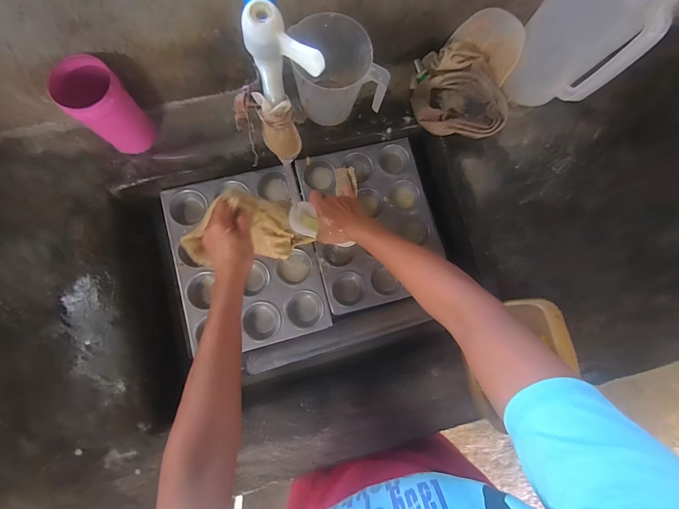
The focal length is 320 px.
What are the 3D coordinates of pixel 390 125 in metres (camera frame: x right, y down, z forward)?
(0.100, -0.254, 0.620)

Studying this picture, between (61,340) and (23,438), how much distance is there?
0.162 metres

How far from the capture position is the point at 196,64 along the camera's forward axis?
517 mm

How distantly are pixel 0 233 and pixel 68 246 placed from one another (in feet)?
0.403

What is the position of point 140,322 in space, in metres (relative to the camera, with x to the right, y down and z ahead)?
(-0.359, 0.123, 0.571)

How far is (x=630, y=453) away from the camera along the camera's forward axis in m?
0.181

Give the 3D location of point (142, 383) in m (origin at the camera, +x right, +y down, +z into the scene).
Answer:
(-0.337, 0.222, 0.543)

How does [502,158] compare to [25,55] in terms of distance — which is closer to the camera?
[25,55]

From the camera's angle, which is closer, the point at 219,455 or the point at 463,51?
the point at 219,455

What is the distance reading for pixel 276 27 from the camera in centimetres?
21.2

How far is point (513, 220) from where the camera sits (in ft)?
2.001

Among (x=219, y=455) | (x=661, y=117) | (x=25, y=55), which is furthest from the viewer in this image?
(x=661, y=117)

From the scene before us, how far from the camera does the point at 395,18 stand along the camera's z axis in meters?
0.537

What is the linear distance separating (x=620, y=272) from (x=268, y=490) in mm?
1290

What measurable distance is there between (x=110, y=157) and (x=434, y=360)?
2.267 ft

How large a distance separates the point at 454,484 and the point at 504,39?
688 millimetres

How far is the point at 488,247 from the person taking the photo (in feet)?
1.980

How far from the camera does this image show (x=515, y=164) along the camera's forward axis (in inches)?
24.77

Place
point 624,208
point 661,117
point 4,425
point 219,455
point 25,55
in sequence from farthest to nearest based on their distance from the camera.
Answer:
point 661,117 → point 624,208 → point 4,425 → point 25,55 → point 219,455

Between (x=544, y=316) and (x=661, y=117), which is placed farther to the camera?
(x=661, y=117)

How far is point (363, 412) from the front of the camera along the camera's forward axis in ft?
1.790

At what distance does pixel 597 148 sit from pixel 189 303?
2.848 feet

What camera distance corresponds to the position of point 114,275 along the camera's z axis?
1.779ft
